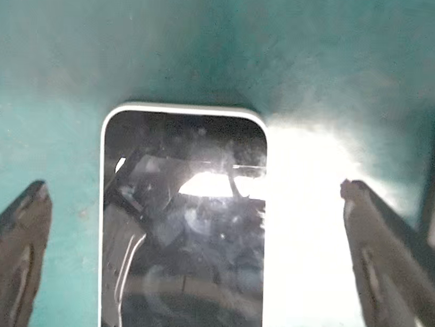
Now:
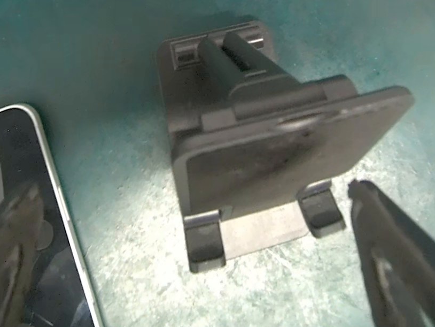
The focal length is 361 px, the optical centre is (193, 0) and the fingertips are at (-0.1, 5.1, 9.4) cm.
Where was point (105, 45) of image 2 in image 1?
[375, 84]
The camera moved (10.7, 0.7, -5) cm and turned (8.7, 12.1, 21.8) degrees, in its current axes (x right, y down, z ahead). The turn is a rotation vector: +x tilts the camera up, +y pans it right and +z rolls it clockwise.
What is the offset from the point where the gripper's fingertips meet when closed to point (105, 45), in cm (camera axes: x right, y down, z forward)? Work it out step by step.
In image 1: (375, 84)
Lens distortion: small
Without the rotation = (375, 84) rotated by (-8.7, -12.1, -21.8) degrees = (319, 76)
Disparity in x = 319 - 105 = 214 px
Pixels from centre = 319 - 193 = 126 px
Depth = (focal length · move right - pixels from centre · move ahead) / disparity = (361 · 10.7 - 126 · (-5)) / 214 = (3862.7 - (-630)) / 214 = 4492.7 / 214 = 21.0 cm
Right of the camera ≈ -5.1 cm
Down from the camera ≈ 2.4 cm
Offset = (right, down, depth) - fingertips = (-5.1, 2.4, 21.0) - (-0.1, 5.1, 9.4) = (-5.0, -2.7, 11.6) cm
Between the fingers? no
